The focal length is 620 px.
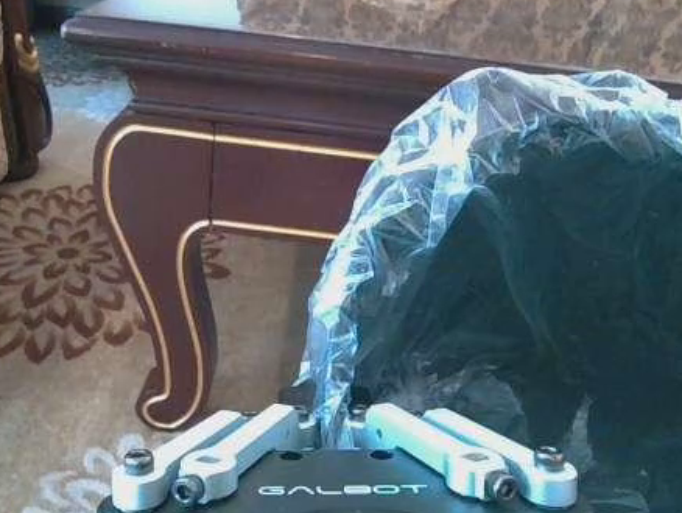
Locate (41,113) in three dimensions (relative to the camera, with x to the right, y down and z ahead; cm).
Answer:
(-63.3, -30.3, 124.2)

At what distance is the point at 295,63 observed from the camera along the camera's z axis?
0.507 metres

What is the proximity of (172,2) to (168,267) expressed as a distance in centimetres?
27.5

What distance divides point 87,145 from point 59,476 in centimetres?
95.1

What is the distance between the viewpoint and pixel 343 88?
526 millimetres

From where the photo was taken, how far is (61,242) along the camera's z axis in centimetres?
112.9

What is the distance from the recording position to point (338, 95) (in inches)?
21.00

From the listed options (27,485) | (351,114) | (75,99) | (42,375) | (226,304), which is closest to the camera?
(351,114)

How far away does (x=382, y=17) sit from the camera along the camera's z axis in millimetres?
619

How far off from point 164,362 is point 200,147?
30.3 cm

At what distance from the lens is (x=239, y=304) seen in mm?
1063

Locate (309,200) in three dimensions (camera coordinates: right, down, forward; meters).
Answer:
(-0.032, -0.055, 0.604)

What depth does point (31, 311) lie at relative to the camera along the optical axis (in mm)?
962

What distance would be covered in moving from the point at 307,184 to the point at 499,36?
0.776ft

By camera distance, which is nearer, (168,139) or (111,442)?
(168,139)

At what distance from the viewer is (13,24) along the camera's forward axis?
3.612ft

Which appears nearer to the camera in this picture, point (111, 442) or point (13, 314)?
point (111, 442)
